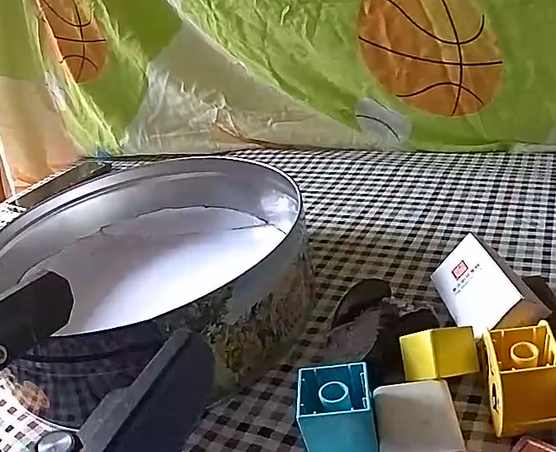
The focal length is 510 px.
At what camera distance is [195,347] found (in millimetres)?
110

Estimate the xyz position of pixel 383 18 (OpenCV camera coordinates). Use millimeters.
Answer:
(103, -218, 495)

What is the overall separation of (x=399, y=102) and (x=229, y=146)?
24.3 centimetres

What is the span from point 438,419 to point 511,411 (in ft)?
0.108

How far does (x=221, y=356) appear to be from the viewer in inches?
10.43

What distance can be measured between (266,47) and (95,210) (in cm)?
27.1

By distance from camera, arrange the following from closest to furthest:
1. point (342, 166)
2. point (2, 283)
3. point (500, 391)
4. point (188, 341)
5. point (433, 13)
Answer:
1. point (188, 341)
2. point (500, 391)
3. point (2, 283)
4. point (433, 13)
5. point (342, 166)

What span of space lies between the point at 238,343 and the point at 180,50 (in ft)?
1.559

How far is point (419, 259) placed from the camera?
369mm

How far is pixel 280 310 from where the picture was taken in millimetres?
294

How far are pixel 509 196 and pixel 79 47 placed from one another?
23.95 inches

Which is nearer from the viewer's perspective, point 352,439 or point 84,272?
point 352,439

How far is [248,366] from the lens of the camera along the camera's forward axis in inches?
11.01

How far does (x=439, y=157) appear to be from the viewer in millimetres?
551

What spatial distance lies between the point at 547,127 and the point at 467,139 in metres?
0.091

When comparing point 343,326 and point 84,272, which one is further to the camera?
point 84,272

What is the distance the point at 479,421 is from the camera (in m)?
0.221

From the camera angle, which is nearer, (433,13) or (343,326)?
(343,326)

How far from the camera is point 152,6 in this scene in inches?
24.35

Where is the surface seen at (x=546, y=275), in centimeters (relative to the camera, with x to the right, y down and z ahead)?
(18.4, 3.7, 31.6)

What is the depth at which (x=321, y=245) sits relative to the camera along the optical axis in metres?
0.415

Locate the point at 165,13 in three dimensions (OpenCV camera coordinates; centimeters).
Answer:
(-16.1, -26.8, 61.8)

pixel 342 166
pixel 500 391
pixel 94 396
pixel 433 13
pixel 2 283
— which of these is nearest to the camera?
pixel 500 391
